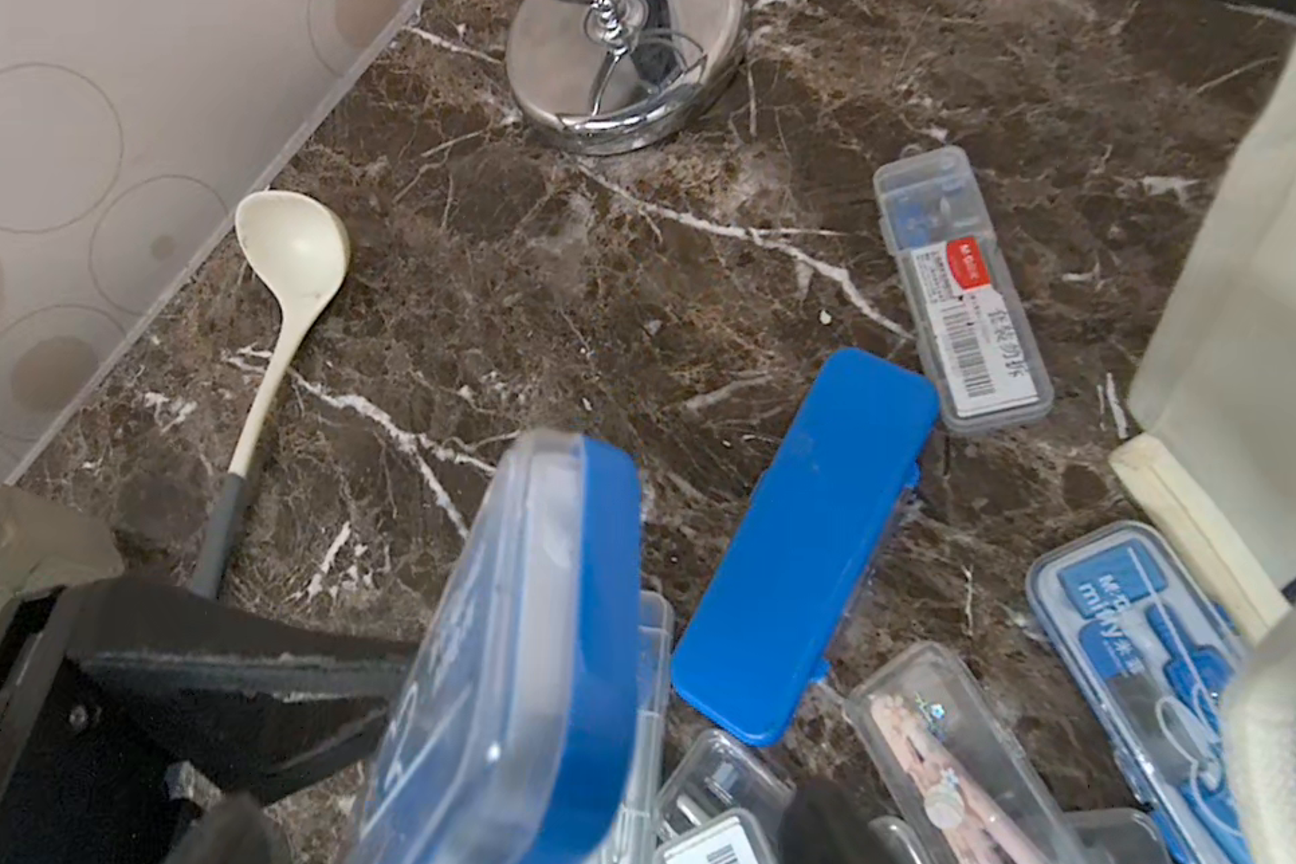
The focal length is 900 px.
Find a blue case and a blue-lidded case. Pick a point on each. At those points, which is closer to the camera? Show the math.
Blue case: pixel (825, 499), depth: about 37.5 cm
Blue-lidded case: pixel (503, 756), depth: about 9.2 cm
Depths: 9.2 < 37.5
Answer: blue-lidded case
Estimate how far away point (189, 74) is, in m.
0.60
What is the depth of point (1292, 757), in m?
0.18
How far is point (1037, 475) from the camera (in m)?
0.36
